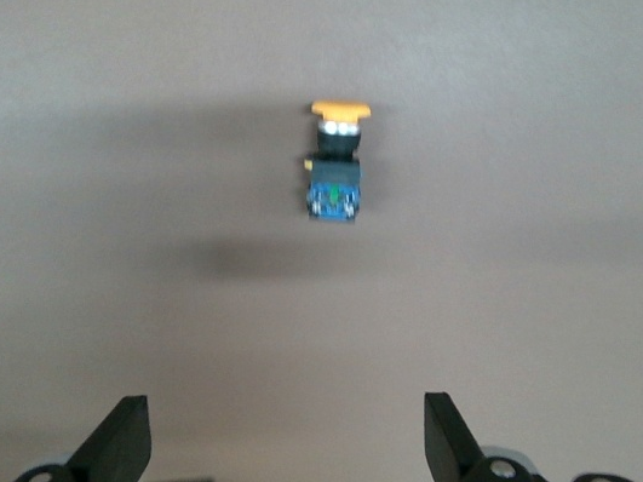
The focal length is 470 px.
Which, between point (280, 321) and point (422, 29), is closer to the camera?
point (422, 29)

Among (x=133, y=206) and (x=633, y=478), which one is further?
(x=633, y=478)

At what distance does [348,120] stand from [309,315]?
0.517 feet

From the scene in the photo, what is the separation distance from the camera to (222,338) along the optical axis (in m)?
0.383

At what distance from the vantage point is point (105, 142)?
1.106ft

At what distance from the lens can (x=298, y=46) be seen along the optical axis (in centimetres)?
31.3

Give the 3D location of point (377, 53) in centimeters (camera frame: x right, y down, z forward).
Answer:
(3.7, -12.6, 31.3)

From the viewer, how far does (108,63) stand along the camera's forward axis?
320mm

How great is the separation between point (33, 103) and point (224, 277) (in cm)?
18.7

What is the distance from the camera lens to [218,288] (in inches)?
14.58

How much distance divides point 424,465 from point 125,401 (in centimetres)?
34.6

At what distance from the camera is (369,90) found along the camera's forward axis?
32.1 centimetres

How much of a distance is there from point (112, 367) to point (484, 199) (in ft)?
1.087

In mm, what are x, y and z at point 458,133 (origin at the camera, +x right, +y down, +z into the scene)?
(96, -75, 328)

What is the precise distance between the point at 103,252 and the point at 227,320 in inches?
4.33

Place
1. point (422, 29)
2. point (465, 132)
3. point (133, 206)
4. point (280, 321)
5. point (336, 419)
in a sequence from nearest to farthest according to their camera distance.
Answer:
point (422, 29) < point (465, 132) < point (133, 206) < point (280, 321) < point (336, 419)

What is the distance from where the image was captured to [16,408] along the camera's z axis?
411 millimetres

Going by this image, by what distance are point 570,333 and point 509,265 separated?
7.9cm

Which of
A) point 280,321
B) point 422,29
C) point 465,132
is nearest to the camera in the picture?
point 422,29

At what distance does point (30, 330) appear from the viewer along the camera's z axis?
1.270ft

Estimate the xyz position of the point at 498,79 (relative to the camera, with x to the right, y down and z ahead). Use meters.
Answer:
(0.120, -0.110, 0.315)

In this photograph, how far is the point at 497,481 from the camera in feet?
0.332

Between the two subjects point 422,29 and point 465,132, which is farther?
point 465,132
